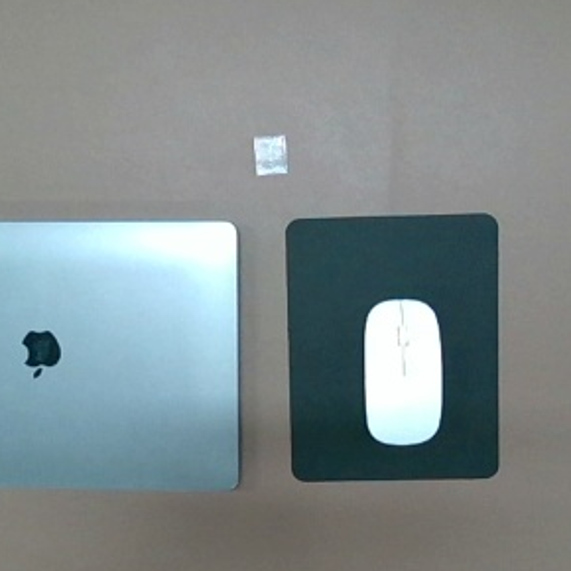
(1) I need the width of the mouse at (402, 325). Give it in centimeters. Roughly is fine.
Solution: Roughly 6 centimeters.
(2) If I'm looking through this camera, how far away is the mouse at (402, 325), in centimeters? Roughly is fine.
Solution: The depth is 59 centimeters.
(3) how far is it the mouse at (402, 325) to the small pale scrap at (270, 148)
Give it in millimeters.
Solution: Close to 170 millimeters.
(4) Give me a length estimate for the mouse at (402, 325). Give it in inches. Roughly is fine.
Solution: 5 inches end to end.
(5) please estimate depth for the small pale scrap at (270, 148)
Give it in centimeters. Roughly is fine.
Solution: Close to 59 centimeters.
